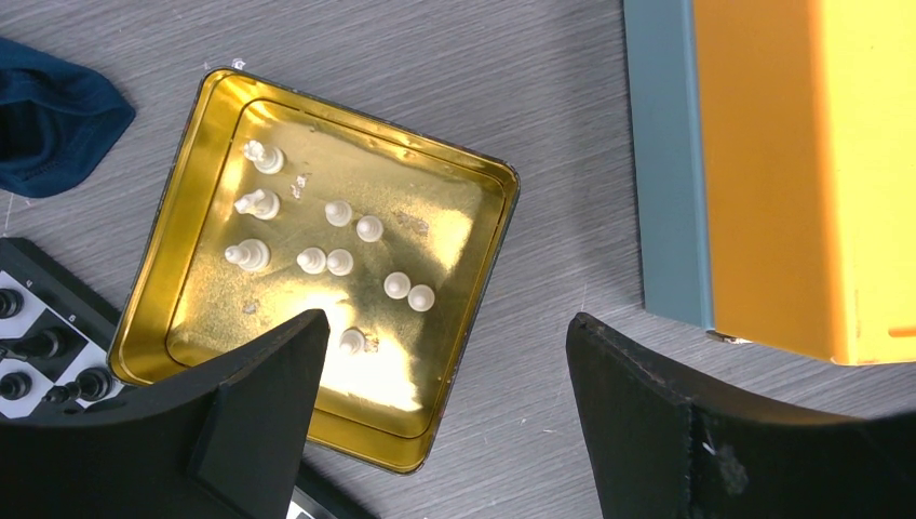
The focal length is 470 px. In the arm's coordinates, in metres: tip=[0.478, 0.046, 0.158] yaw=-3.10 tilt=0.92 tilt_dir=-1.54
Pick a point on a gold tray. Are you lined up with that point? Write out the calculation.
Gold tray: at (440, 191)
Going straight down, the gripper lands at: (442, 305)
Error right in the picture ≈ -0.001 m
Error up in the picture ≈ 0.069 m
Picture right, in the arm's axes = (cos(yaw), sin(yaw)) = (cos(-3.10), sin(-3.10)) = (-0.999, -0.042)
Picture up, in the arm's axes = (-sin(yaw), cos(yaw)) = (0.042, -0.999)
Move = error right · picture right + error up · picture up = -0.001 · (-0.999, -0.042) + 0.069 · (0.042, -0.999) = (0.004, -0.069) m
Goal = tip + move = (0.478, 0.046) + (0.004, -0.069) = (0.482, -0.023) m
Length of the move = √(0.004² + (-0.069)²) = 0.069 m
Lined up (within 0.02 m)? 0.069 ≥ 0.02, so no
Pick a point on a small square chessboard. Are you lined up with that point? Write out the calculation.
Small square chessboard: at (58, 321)
Going straight down, the gripper lands at: (442, 305)
Error right in the picture ≈ -0.222 m
Error up in the picture ≈ -0.009 m
Picture right, in the arm's axes = (cos(yaw), sin(yaw)) = (cos(-3.10), sin(-3.10)) = (-0.999, -0.042)
Picture up, in the arm's axes = (-sin(yaw), cos(yaw)) = (0.042, -0.999)
Move = error right · picture right + error up · picture up = -0.222 · (-0.999, -0.042) + (-0.009) · (0.042, -0.999) = (0.221, 0.018) m
Goal = tip + move = (0.478, 0.046) + (0.221, 0.018) = (0.699, 0.064) m
Length of the move = √(0.221² + 0.018²) = 0.222 m
Lined up (within 0.02 m)? 0.222 ≥ 0.02, so no
